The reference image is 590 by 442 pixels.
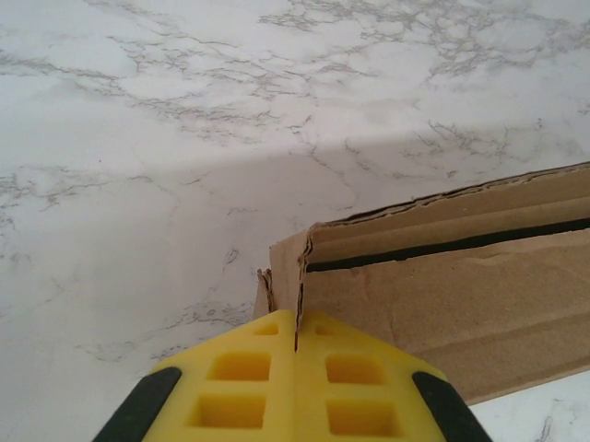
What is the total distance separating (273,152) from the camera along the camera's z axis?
1.056 ft

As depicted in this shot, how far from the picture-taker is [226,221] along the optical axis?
0.286 m

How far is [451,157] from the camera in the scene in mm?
358

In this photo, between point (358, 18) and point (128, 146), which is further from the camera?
point (358, 18)

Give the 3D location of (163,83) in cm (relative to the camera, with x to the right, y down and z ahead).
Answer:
(-12.1, -12.6, 33.3)

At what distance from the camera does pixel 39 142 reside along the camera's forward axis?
11.25 inches

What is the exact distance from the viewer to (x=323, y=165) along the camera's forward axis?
1.069 feet

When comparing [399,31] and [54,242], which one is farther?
[399,31]

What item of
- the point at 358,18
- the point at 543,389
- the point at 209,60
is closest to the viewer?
the point at 543,389

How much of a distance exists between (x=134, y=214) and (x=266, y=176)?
0.110 meters

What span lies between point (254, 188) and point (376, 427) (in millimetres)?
255

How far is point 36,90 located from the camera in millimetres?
305

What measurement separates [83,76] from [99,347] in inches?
9.32

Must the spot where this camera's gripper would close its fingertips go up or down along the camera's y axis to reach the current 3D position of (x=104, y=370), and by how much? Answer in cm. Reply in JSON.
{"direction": "down", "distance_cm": 6.7}

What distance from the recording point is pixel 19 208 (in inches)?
10.26

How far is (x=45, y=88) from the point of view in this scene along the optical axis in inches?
12.11

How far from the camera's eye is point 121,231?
0.876ft

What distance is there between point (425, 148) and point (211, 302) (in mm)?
250

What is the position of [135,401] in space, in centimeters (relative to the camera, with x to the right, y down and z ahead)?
(-2.4, 2.8, 5.5)

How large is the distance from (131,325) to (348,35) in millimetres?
371

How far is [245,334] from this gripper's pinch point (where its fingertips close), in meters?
0.022

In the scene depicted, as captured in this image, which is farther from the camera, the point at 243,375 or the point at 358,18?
the point at 358,18

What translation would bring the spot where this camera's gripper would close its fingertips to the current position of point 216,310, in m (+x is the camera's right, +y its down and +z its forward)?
(-0.056, 0.035, 0.160)

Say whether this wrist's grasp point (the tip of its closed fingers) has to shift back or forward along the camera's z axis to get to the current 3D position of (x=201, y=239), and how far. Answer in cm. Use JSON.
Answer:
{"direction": "forward", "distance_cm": 18.0}

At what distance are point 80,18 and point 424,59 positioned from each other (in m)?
0.366

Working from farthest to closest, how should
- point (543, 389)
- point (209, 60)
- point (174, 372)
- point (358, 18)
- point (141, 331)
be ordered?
point (358, 18) > point (209, 60) > point (543, 389) > point (141, 331) > point (174, 372)

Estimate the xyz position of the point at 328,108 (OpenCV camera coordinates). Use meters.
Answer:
(0.034, -0.110, 0.357)
